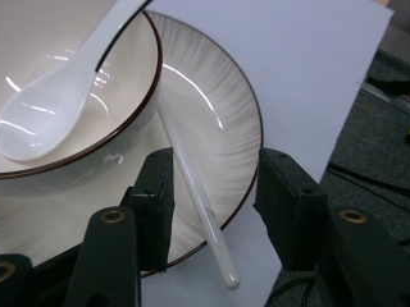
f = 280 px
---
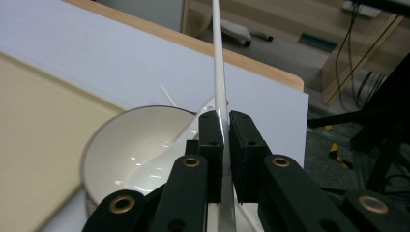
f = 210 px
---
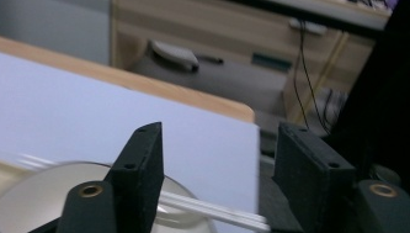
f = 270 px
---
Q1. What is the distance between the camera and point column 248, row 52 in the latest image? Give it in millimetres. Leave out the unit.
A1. 1391

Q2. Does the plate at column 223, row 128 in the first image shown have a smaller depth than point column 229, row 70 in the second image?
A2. yes

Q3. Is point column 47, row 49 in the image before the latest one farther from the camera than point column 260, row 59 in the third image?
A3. no

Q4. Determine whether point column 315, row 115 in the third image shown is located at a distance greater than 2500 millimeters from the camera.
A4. no

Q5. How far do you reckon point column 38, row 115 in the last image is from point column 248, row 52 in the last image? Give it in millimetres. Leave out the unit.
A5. 1174

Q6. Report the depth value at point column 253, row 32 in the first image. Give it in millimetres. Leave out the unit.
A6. 243

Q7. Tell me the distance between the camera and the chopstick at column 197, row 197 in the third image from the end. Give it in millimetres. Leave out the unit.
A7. 152

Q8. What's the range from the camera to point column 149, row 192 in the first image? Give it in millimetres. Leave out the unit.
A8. 73

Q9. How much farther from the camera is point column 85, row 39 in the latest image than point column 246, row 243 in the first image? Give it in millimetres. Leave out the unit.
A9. 1308

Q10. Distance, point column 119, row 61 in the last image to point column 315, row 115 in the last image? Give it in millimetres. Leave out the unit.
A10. 1234

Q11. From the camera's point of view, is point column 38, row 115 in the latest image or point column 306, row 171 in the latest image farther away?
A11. point column 38, row 115 in the latest image

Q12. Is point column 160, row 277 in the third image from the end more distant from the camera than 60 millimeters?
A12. yes

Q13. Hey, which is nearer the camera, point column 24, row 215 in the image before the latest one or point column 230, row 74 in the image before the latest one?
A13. point column 24, row 215 in the image before the latest one

